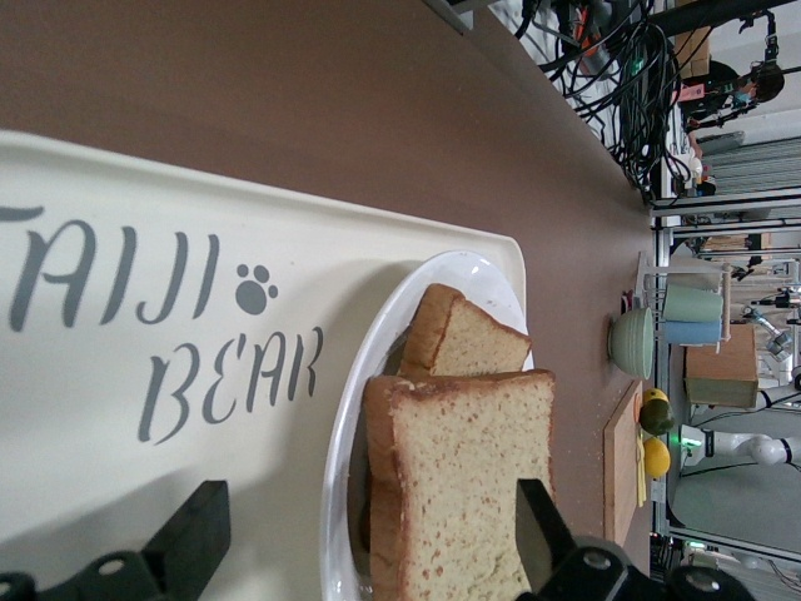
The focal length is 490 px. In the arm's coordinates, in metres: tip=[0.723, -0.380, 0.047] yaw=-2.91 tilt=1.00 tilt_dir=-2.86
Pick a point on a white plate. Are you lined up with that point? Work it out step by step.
White plate: at (463, 269)
Where the gripper would land if lowered straight down: (337, 479)
Error right in the picture ≈ 0.113 m
Error up in the picture ≈ 0.076 m
Picture right, in the arm's axes = (cos(yaw), sin(yaw)) = (cos(-2.91), sin(-2.91)) = (-0.973, -0.230)
Picture up, in the arm's axes = (-sin(yaw), cos(yaw)) = (0.230, -0.973)
Move = error right · picture right + error up · picture up = 0.113 · (-0.973, -0.230) + 0.076 · (0.230, -0.973) = (-0.092, -0.100) m
New position = tip + move = (0.723, -0.380) + (-0.092, -0.100) = (0.631, -0.480) m
Length of the move = √((-0.092)² + (-0.100)²) = 0.136 m
Lined up (within 0.02 m)? 0.136 ≥ 0.02, so no
